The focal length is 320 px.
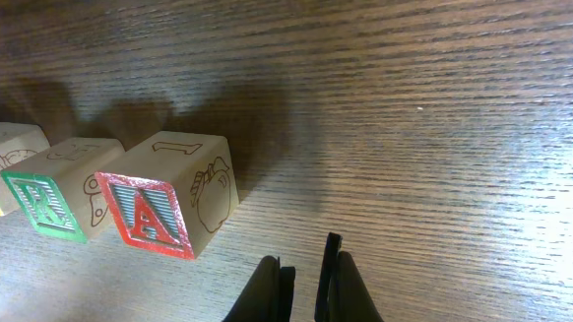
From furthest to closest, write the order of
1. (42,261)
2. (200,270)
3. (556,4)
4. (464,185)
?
(42,261)
(200,270)
(464,185)
(556,4)

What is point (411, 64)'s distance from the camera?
7.9cm

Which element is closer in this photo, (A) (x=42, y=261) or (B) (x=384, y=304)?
(B) (x=384, y=304)

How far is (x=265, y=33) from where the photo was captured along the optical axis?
88mm

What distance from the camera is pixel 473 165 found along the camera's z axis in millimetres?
86

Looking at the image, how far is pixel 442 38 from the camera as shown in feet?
0.24

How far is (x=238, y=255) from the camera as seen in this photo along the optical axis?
0.14 metres

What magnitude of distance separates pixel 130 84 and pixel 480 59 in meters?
0.11

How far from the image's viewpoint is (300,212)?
0.12 metres

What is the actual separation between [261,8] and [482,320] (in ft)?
0.41

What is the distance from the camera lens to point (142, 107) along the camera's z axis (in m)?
0.12

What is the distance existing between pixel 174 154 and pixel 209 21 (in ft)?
0.14

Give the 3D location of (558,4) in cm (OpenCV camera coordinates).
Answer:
(5.6, -3.2, 6.4)

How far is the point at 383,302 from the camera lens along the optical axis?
4.85 inches

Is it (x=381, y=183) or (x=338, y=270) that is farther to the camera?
(x=381, y=183)

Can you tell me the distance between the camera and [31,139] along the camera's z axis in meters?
0.14

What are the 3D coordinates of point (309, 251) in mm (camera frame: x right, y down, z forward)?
(9, 35, 123)

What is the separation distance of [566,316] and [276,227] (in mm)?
96

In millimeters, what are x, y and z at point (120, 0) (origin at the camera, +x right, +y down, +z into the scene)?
(-52, -50, 99)

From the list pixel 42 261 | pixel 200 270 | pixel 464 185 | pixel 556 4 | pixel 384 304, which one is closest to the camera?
pixel 556 4

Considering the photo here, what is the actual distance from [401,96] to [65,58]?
0.12 metres

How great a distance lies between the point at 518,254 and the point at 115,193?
123 mm

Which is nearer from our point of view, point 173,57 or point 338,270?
point 338,270
